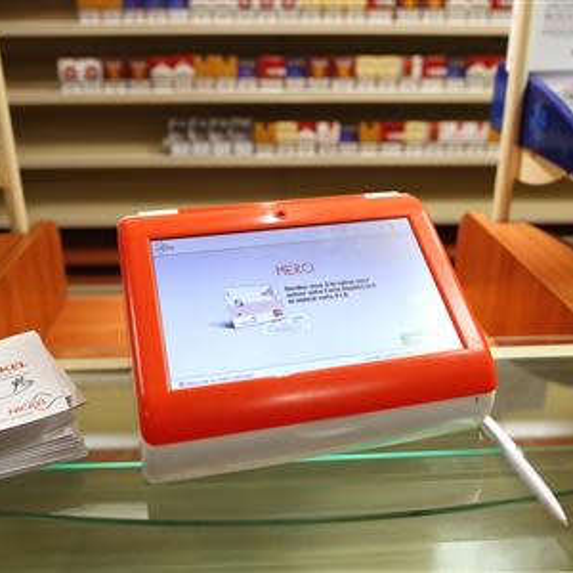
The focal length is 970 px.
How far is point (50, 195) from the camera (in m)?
2.55
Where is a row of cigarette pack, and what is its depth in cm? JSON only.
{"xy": [275, 73], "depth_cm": 223.4}
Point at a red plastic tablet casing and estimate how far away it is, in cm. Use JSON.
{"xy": [302, 384], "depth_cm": 72.8}
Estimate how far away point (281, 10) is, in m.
2.17
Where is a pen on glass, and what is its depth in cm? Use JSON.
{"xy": [524, 468], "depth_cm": 75.2}
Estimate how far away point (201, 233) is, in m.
0.79
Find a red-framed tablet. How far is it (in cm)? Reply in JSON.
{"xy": [295, 331], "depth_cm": 75.7}
